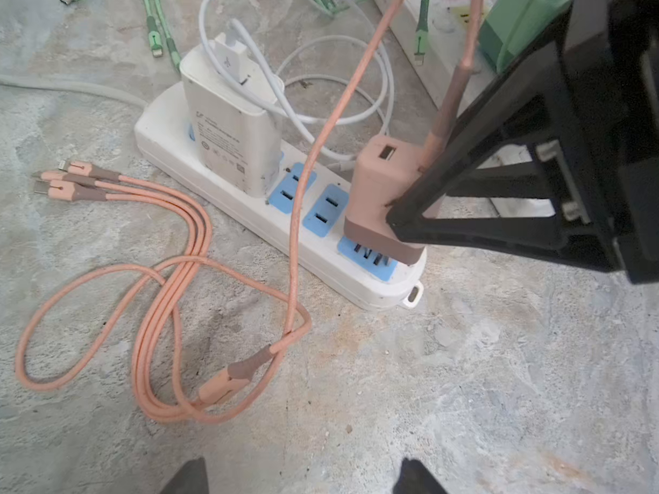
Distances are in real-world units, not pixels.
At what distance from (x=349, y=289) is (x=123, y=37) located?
0.258 meters

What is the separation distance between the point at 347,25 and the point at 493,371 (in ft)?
0.948

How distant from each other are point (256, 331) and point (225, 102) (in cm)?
11.6

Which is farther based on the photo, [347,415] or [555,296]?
[555,296]

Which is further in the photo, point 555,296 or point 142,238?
point 555,296

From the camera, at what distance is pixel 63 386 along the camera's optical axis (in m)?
0.176

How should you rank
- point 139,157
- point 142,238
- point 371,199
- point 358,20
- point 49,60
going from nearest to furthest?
point 371,199
point 142,238
point 139,157
point 49,60
point 358,20

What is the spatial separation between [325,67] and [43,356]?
10.75 inches

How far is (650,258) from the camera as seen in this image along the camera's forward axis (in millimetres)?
93

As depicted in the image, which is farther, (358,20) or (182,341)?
(358,20)

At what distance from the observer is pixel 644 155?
88mm

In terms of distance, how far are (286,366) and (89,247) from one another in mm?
137

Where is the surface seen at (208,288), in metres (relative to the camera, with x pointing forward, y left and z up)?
(0.212, 0.074, -0.024)

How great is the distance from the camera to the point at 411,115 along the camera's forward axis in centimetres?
30.1

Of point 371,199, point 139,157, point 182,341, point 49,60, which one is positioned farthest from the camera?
point 49,60

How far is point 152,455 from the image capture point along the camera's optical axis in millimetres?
172

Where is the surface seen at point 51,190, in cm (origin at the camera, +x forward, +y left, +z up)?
(21.3, 17.2, 3.2)

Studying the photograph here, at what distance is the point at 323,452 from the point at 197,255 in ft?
0.417

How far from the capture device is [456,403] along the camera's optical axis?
0.696 ft

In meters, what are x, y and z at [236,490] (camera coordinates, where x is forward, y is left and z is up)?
(0.172, 0.047, -0.115)

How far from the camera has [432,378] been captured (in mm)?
215

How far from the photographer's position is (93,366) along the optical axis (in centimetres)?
18.3

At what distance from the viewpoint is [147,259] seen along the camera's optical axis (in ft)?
0.697
